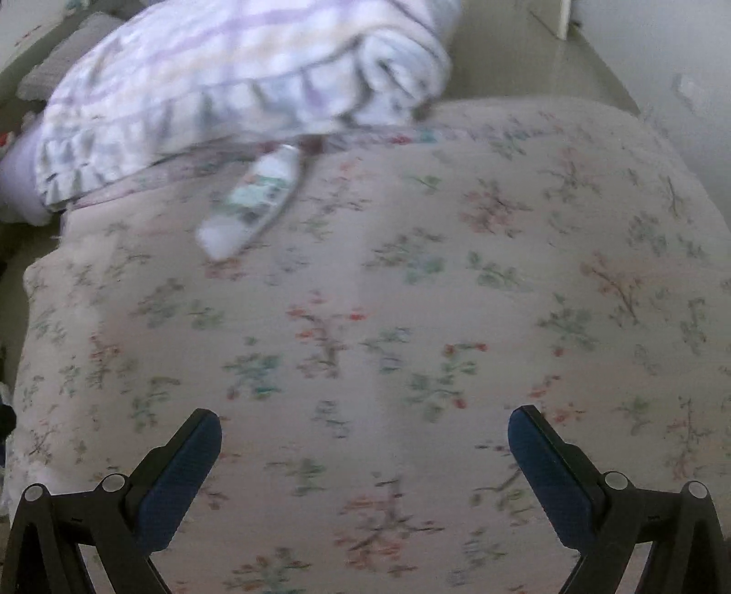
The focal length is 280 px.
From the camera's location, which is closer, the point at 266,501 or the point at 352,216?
the point at 266,501

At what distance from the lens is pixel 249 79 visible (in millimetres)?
200

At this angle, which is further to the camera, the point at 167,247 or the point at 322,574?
the point at 167,247

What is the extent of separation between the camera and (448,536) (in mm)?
129

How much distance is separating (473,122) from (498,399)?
24.5 centimetres

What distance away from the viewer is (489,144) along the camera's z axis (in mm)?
244

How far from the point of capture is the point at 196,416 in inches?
3.60

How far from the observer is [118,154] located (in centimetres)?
26.9

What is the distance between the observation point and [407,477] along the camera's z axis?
0.483 ft

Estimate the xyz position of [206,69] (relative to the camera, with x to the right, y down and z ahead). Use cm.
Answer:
(-14.3, -21.1, 19.9)

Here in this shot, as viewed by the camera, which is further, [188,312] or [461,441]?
[188,312]

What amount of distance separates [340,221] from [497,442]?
0.179 m

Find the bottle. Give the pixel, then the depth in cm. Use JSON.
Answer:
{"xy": [249, 206], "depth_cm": 22.5}

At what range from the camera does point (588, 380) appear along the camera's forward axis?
0.496ft

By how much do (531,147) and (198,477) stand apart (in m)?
0.327

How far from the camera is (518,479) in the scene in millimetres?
136

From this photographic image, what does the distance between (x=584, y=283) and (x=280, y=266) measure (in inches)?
8.30

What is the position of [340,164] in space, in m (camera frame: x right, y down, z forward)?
(-0.022, -0.121, 0.252)
